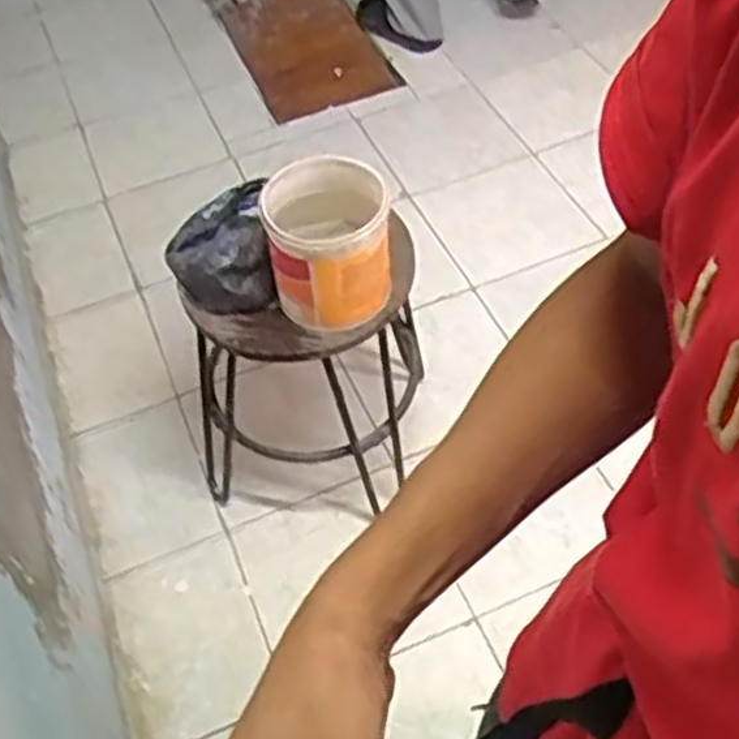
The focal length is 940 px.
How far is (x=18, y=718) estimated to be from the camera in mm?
891

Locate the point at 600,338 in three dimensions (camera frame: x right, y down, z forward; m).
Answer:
(0.112, -0.015, 0.459)

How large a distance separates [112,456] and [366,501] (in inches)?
18.57

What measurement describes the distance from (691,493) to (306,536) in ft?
4.00

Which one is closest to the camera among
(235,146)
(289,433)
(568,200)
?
(289,433)

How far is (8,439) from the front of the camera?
1.22m

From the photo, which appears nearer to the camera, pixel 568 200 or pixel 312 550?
pixel 312 550

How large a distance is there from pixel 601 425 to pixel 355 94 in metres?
1.98

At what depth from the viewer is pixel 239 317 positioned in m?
1.21

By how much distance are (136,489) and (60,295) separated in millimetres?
500

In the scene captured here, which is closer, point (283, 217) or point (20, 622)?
point (20, 622)

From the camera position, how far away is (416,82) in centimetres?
230.2

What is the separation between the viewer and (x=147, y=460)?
1644 mm

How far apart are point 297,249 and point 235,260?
12.5 cm

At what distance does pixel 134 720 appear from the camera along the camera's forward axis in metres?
1.33

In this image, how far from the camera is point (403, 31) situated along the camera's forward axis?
2.45 metres

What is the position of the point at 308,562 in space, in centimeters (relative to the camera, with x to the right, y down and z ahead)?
(-9.3, 29.0, 143.3)

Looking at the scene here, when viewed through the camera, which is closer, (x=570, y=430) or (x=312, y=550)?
(x=570, y=430)

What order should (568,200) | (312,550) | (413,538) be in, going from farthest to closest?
(568,200) → (312,550) → (413,538)

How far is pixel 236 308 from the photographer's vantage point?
1210 mm

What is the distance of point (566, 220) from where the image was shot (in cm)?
186.5

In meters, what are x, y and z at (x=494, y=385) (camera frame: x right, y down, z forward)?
(0.061, 0.007, 0.460)

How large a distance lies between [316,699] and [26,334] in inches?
61.32
